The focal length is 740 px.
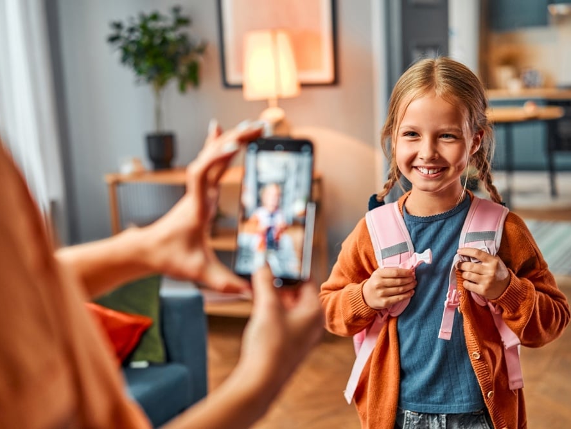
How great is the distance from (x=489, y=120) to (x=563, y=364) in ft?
7.40

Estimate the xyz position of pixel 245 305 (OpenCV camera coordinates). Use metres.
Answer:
(-0.19, 0.43, 3.58)

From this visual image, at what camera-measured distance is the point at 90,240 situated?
172 inches

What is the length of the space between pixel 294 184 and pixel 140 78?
3.28 meters

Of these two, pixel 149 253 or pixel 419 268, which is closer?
pixel 149 253

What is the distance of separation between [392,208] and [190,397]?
146 centimetres

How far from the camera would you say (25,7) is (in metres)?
3.80

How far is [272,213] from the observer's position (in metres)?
0.69

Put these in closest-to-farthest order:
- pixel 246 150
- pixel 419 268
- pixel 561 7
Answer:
pixel 246 150
pixel 419 268
pixel 561 7

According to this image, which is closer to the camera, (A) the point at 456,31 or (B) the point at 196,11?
(B) the point at 196,11

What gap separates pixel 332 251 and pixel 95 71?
5.43ft

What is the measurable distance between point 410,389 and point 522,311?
0.72 ft

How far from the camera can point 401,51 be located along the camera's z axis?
3.42 meters

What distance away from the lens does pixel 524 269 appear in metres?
1.16

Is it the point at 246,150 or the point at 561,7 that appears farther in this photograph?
the point at 561,7

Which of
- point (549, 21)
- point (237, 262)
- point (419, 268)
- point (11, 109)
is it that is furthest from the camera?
point (549, 21)

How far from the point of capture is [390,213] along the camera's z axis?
1198 mm

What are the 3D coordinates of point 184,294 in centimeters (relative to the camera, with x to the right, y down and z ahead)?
(-34, 27, 253)

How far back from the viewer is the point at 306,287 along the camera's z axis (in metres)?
0.44

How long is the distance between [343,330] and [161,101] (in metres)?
3.02

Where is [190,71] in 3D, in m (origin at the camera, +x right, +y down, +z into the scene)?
(-0.48, -0.73, 3.79)

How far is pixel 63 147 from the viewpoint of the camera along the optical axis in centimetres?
422

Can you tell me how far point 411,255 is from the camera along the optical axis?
1152 mm
